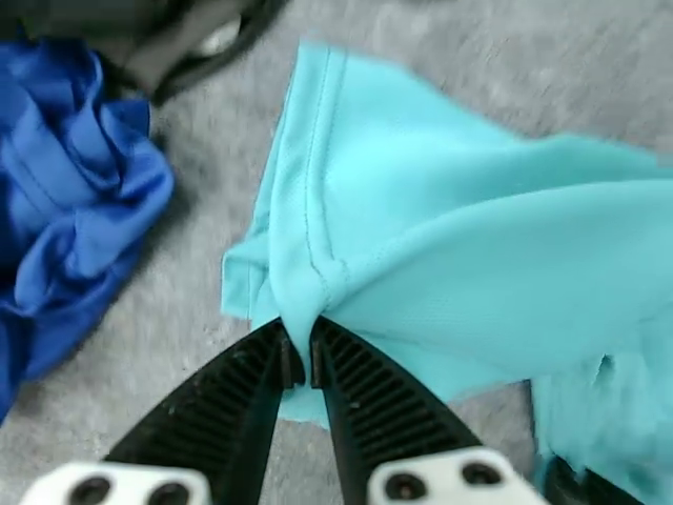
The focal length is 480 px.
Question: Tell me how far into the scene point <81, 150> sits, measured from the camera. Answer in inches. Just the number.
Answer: 6.4

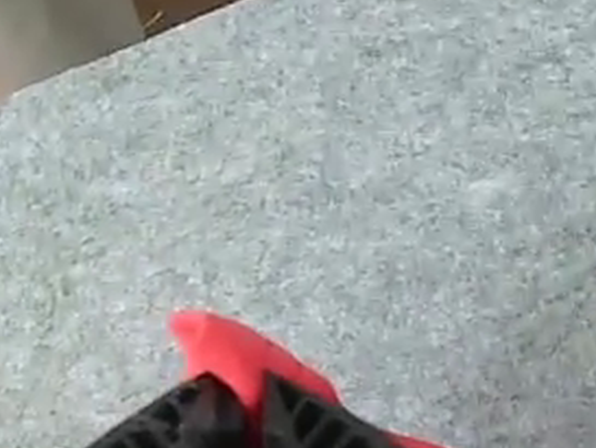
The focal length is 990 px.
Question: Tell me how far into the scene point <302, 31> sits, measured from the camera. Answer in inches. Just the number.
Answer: 13.4

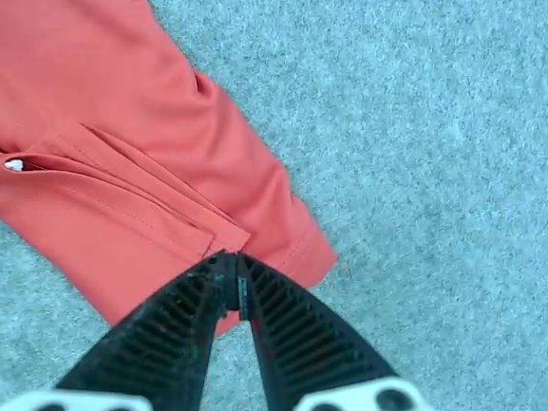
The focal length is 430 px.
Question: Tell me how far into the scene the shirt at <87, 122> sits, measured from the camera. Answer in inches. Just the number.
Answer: 8.9

